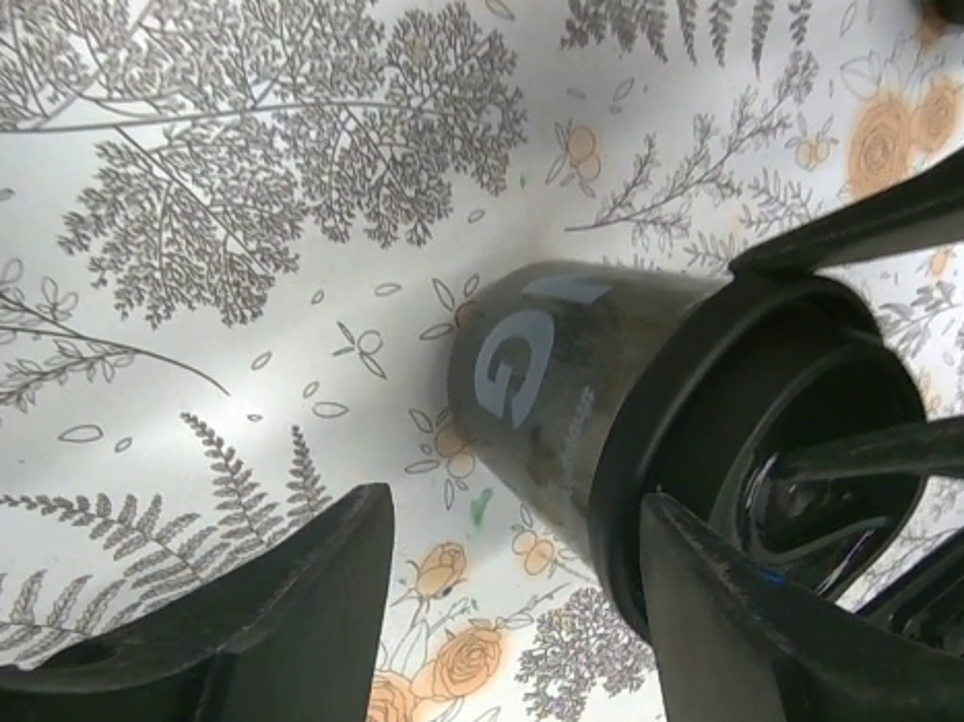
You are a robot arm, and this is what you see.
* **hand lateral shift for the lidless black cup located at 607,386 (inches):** right 0.7
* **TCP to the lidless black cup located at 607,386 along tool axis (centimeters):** 2.4
